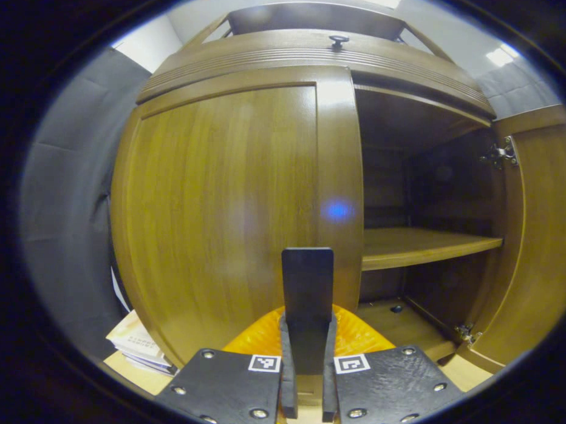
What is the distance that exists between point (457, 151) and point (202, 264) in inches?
19.82

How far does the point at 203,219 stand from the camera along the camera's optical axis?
6.82 inches

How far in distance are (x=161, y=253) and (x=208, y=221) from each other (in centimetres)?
7.7

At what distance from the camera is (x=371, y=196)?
522 millimetres

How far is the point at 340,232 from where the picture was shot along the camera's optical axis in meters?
0.150

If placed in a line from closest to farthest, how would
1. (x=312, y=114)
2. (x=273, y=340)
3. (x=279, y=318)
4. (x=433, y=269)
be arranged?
(x=273, y=340)
(x=279, y=318)
(x=312, y=114)
(x=433, y=269)

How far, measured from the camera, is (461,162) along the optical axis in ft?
0.860

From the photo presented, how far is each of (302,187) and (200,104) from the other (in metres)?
0.160

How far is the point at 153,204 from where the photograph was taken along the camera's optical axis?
0.178 metres

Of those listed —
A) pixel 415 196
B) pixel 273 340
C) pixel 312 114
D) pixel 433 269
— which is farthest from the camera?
pixel 415 196

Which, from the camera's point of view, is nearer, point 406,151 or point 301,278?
point 301,278

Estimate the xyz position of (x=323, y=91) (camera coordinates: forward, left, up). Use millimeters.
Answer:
(144, -34, 126)

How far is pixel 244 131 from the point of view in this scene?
16.7cm

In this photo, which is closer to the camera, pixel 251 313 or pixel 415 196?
pixel 251 313

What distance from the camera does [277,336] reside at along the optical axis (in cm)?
9.5

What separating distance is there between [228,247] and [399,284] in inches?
24.22

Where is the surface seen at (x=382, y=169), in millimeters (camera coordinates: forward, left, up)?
(514, -296, 147)

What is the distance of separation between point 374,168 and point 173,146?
0.520 m

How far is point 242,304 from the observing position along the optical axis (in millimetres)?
171

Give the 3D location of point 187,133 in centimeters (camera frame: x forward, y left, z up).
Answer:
(17.5, 10.5, 9.4)

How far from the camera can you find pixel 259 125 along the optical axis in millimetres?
165

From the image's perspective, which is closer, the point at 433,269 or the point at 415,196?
the point at 433,269

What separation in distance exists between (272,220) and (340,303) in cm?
10.0
